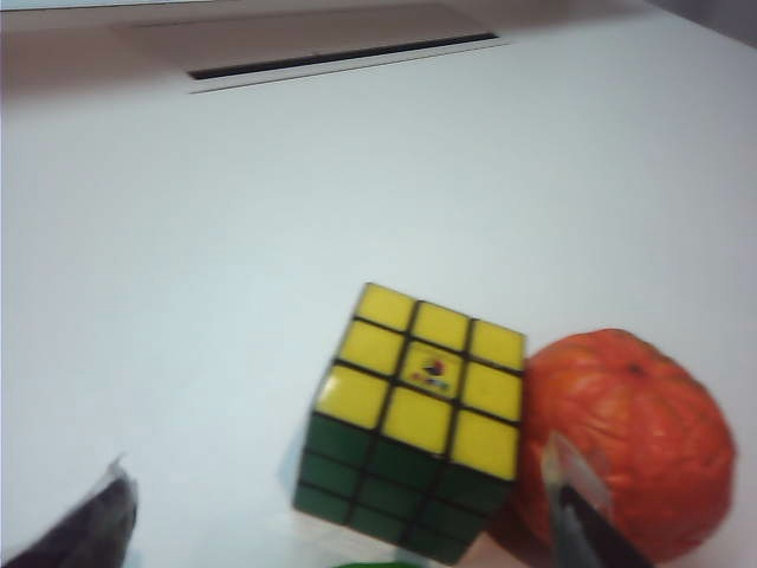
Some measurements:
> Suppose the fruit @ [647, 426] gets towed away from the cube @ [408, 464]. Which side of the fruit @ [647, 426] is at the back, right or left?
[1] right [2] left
[2] left
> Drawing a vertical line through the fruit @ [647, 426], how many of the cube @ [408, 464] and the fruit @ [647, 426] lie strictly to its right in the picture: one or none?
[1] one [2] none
[2] none
